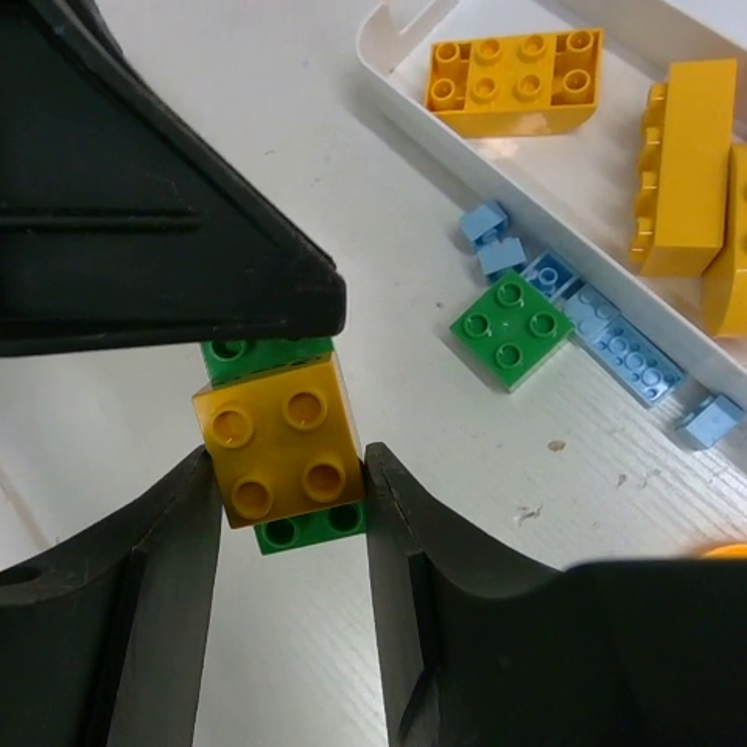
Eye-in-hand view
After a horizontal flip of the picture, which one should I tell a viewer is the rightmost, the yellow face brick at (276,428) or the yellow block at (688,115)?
The yellow face brick.
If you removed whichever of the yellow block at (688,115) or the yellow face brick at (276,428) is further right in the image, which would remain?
The yellow face brick.
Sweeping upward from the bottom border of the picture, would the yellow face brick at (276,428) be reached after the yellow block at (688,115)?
No.
